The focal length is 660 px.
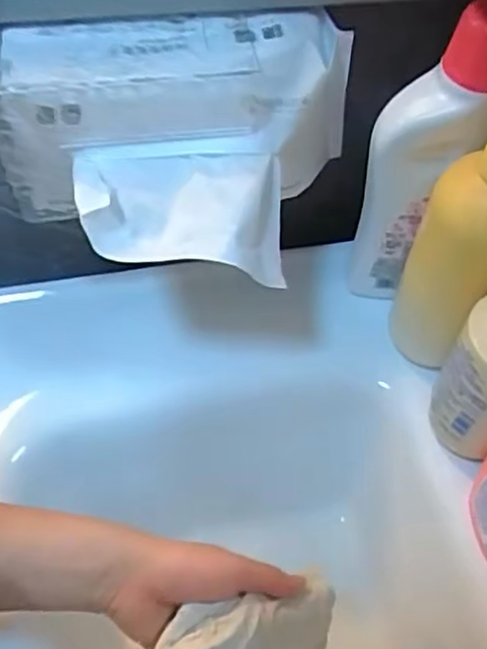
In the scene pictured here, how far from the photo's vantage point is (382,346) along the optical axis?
0.56 meters

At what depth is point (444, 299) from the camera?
1.557 feet

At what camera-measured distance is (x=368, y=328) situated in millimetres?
578

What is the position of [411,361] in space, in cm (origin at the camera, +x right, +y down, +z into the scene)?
(14.1, 3.1, 54.6)

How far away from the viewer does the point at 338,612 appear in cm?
56.8

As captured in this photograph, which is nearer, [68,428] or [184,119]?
[184,119]

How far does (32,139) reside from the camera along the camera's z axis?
0.44 m

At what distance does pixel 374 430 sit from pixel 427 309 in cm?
12.4

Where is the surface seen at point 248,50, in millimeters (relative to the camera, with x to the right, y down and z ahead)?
(4, -172, 433)

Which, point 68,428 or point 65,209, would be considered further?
point 68,428

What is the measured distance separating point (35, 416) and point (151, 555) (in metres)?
0.20

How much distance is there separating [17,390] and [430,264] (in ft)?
1.12

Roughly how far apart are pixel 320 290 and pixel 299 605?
0.28 meters

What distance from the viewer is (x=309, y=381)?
55.5 cm

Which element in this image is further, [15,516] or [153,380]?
[153,380]

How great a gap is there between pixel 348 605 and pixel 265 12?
1.567 ft

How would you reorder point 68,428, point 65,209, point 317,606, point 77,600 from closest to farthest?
1. point 77,600
2. point 317,606
3. point 65,209
4. point 68,428

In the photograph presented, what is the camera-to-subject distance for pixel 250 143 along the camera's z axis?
46.3 cm

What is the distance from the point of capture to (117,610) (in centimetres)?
39.1

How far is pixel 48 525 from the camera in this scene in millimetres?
390

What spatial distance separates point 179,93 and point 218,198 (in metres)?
0.07

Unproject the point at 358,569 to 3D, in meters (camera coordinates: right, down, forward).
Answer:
(0.103, 0.220, 0.573)

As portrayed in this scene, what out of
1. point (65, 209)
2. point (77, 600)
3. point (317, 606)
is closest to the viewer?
point (77, 600)
